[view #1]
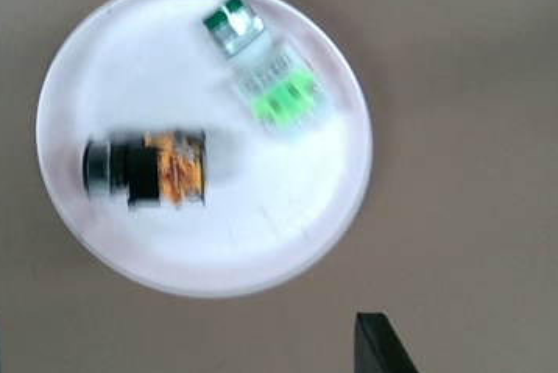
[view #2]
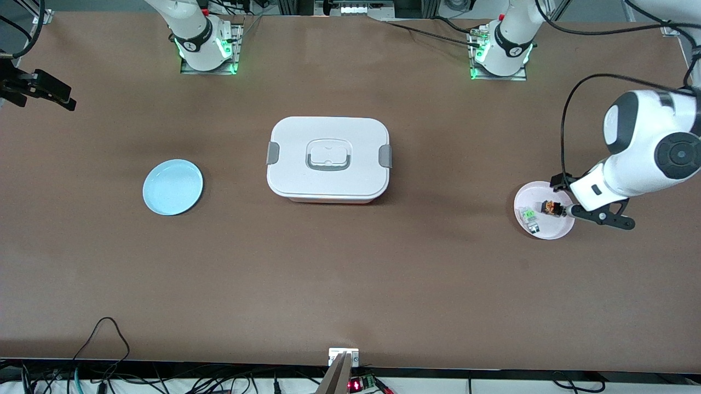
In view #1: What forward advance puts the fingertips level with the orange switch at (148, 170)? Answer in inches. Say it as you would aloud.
Seven inches

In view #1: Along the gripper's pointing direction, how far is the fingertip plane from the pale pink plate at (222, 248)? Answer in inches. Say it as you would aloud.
Eight inches

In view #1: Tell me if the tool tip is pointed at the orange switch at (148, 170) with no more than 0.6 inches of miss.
No

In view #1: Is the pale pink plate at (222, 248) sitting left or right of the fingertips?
Right

